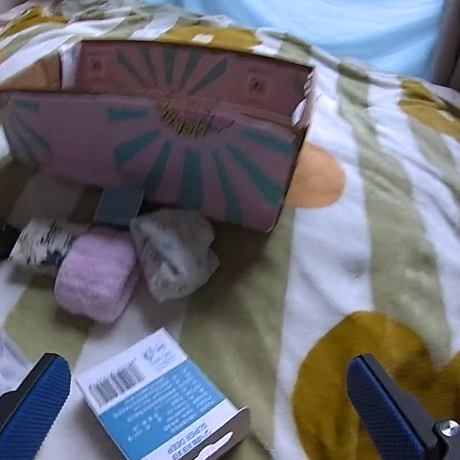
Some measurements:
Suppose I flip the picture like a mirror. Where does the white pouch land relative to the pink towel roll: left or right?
left

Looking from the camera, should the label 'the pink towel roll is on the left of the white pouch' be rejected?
no

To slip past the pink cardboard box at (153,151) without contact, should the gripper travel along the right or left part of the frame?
right

